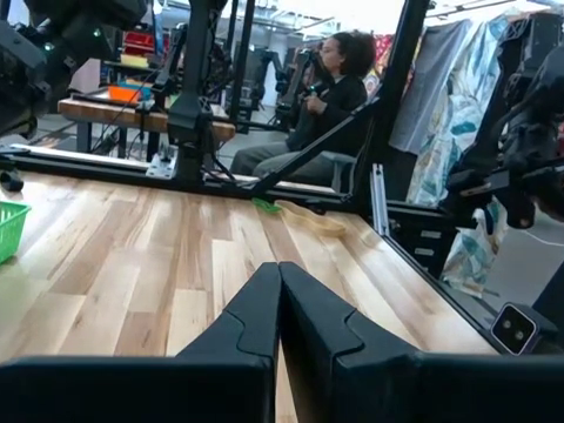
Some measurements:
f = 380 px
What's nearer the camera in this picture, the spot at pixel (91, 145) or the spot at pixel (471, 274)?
spot at pixel (91, 145)
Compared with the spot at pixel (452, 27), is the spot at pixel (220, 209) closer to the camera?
Yes
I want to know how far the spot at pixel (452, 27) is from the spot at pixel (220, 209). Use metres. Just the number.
3.329
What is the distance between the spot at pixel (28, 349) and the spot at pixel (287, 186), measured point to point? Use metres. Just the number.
0.601
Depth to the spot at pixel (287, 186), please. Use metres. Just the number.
0.826
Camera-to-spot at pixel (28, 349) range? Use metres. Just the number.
0.292
